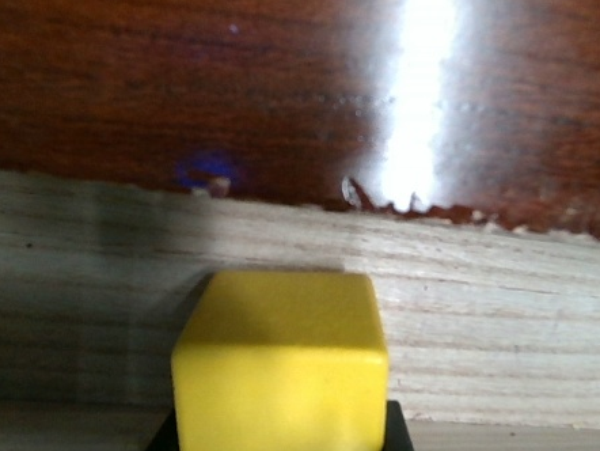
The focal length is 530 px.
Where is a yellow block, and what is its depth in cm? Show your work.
Location: (283, 364)
Edges: (175, 396), (386, 396)
Apparent size = 386 - 175 = 211 px
True size ~ 4.9 cm
Depth = focal length * true size / apparent size = 530 * 4.9 / 211 = 12.3 cm
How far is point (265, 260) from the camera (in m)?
0.175
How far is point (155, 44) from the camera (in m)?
0.078
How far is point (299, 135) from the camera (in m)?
0.083
